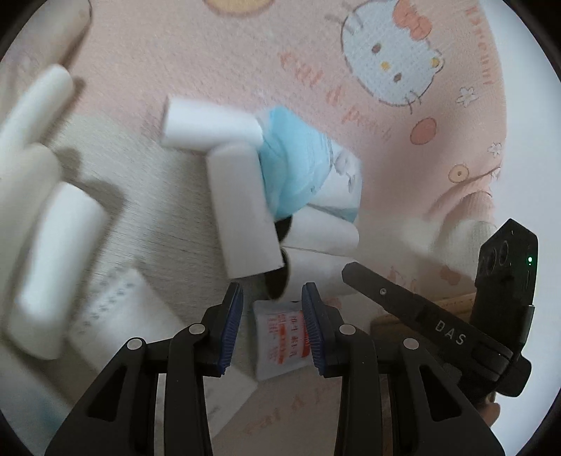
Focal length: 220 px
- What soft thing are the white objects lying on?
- blanket
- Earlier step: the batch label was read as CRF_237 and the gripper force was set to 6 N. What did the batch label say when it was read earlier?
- CRF_237
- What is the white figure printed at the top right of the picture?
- It is a cartoon cat face with a bow, like Hello Kitty.
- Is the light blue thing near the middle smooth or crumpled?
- crumpled
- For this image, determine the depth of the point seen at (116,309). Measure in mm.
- 104mm
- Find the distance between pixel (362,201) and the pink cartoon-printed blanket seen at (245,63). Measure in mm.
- 264mm
